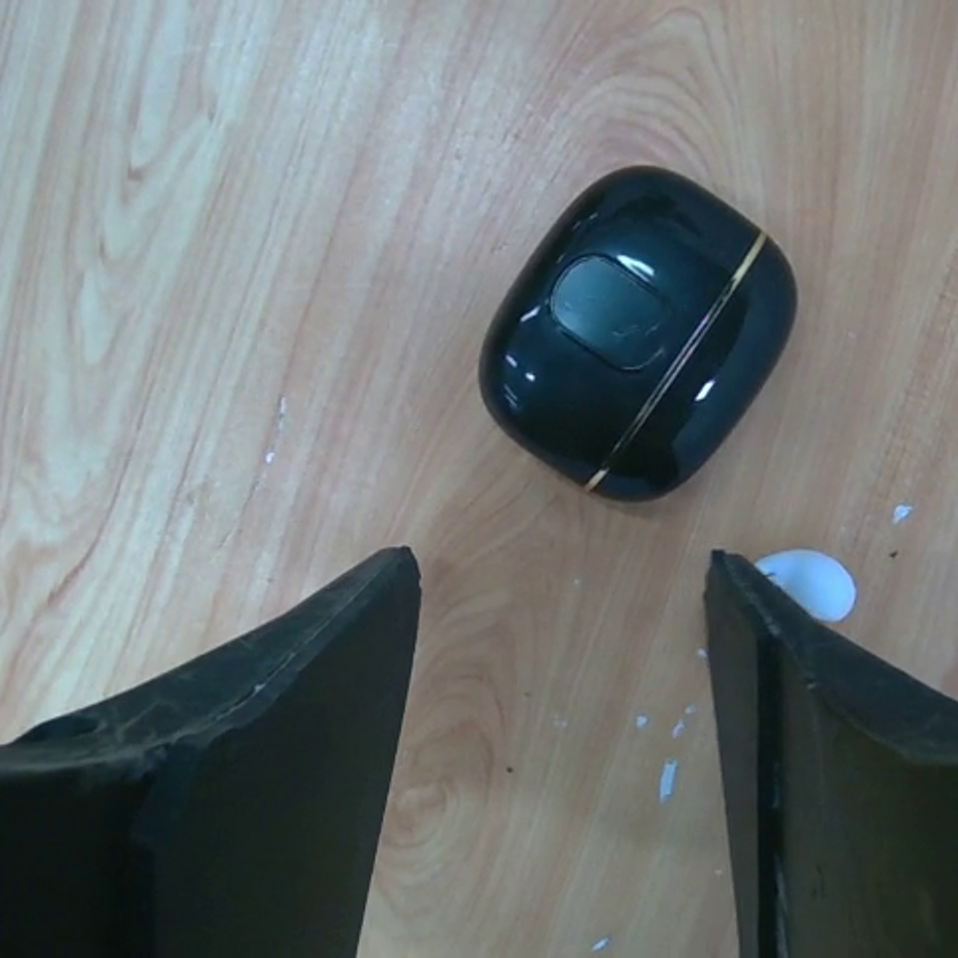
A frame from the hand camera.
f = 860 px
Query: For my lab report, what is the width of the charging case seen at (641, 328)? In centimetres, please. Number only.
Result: 4.3
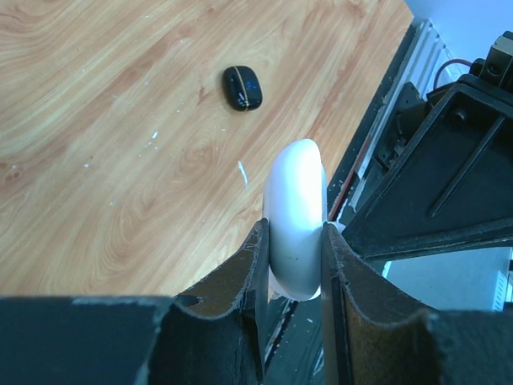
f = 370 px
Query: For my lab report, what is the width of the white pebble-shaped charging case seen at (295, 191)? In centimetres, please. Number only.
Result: 2.3
